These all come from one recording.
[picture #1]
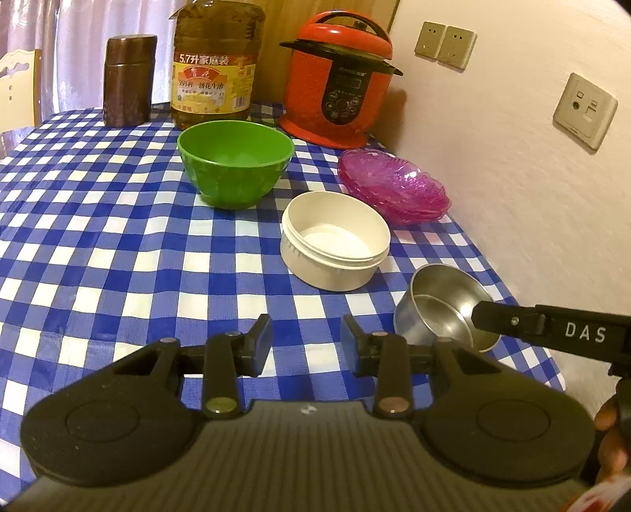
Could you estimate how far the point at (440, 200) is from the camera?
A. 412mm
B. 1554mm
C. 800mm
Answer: A
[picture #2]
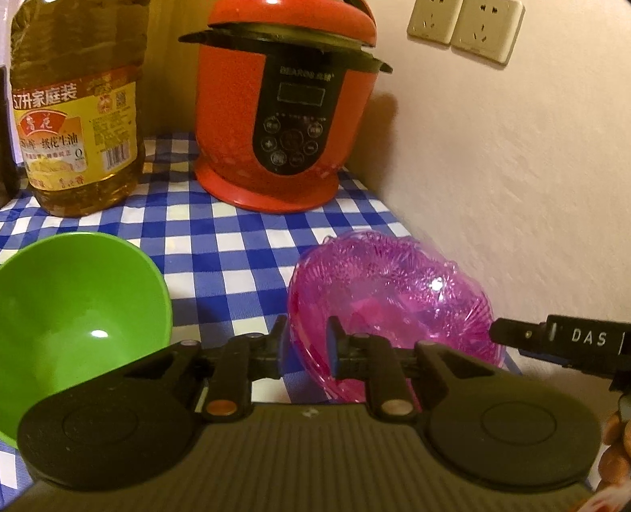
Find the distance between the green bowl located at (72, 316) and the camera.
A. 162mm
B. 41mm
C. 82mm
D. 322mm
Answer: A
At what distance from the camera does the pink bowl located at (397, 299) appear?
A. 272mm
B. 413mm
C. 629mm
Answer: A
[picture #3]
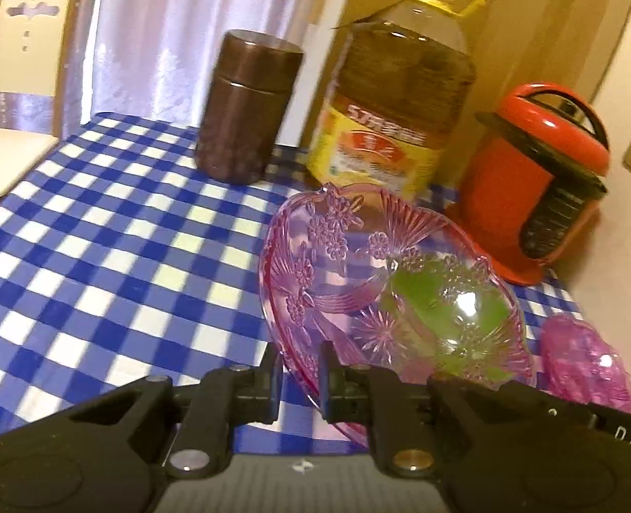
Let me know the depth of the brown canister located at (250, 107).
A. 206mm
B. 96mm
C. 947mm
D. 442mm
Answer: D
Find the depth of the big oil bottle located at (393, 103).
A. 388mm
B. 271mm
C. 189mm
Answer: A
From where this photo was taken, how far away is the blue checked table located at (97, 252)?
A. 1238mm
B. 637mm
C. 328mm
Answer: C
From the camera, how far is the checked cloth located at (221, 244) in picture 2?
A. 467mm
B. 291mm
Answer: B
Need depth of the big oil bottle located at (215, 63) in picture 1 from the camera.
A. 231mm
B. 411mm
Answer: B
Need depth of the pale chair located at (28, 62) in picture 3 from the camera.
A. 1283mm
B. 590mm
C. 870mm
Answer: C
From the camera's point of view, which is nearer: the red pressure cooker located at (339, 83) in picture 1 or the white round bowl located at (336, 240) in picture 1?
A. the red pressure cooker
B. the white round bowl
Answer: B
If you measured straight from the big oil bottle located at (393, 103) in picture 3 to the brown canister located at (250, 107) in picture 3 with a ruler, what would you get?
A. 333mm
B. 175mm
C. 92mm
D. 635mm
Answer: B
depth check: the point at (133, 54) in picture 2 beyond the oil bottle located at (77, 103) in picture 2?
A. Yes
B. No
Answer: A
